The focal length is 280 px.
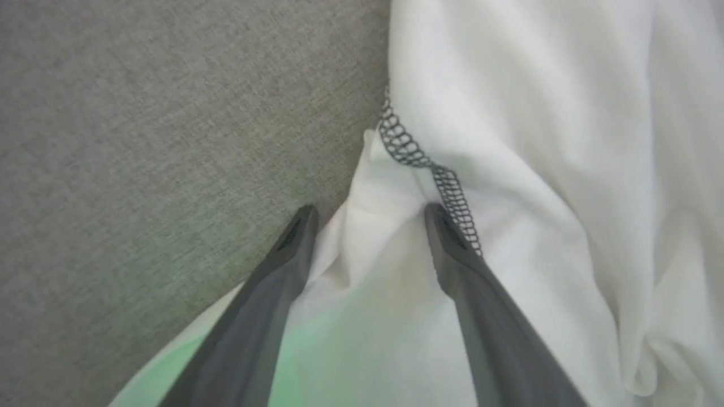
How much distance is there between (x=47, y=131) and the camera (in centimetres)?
7.8

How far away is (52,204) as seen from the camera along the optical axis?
3.13 inches
